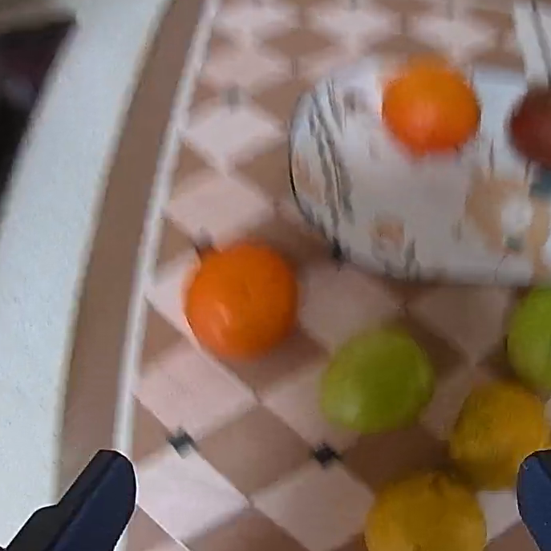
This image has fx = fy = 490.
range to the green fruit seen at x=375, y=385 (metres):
0.235
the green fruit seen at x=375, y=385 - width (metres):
0.056
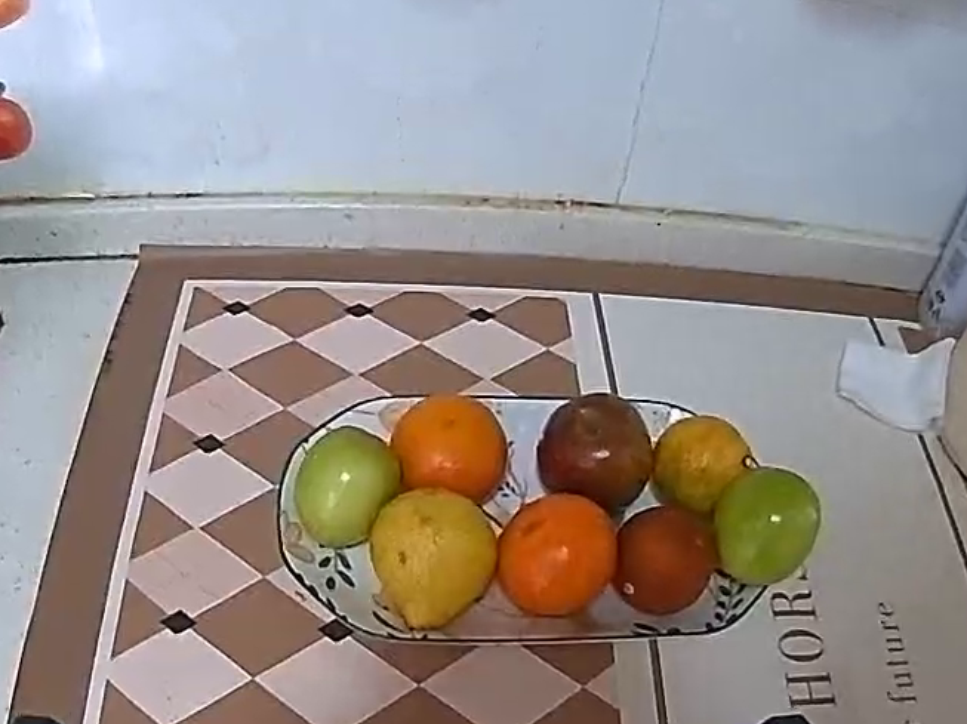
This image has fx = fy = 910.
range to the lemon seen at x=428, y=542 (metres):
0.423
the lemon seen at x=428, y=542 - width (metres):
0.059
